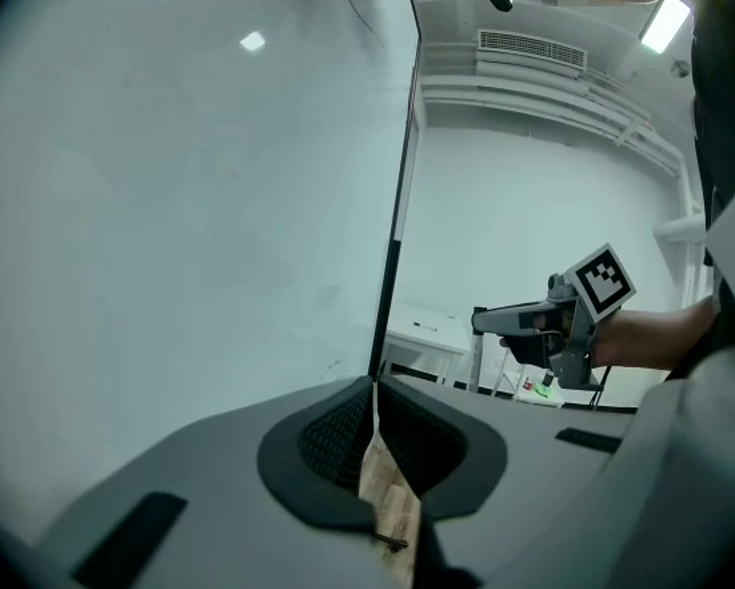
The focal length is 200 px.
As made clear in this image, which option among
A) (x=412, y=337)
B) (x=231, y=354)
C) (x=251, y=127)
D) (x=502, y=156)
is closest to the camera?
(x=251, y=127)

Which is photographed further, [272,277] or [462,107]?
[462,107]

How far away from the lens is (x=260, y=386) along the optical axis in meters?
0.138

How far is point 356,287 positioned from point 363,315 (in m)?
0.064

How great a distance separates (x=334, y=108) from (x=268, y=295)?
16.8 centimetres

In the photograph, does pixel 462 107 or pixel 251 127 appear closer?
pixel 251 127

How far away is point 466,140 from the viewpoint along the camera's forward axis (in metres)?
1.566

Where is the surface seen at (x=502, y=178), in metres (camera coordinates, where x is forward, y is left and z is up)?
(1.522, -1.288, 1.092)

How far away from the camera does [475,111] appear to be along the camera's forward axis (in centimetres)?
148.5

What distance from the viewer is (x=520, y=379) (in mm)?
1045

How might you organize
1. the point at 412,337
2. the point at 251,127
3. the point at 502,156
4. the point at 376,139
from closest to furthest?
the point at 251,127
the point at 376,139
the point at 412,337
the point at 502,156

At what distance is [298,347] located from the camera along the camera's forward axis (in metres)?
0.176

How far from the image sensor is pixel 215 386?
0.100 metres

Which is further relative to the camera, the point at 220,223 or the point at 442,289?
the point at 442,289

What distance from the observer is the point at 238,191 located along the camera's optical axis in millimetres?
90

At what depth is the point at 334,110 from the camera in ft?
0.445

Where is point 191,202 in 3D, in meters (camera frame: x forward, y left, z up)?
(0.069, 0.080, 0.041)

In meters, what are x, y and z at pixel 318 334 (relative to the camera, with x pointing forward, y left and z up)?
(0.204, 0.051, -0.042)

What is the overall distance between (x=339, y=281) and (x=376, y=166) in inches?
6.72

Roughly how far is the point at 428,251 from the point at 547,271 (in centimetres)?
116.3

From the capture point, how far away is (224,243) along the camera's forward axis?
0.092 meters

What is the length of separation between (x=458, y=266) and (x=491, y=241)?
1.291ft

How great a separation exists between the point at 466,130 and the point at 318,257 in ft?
7.785
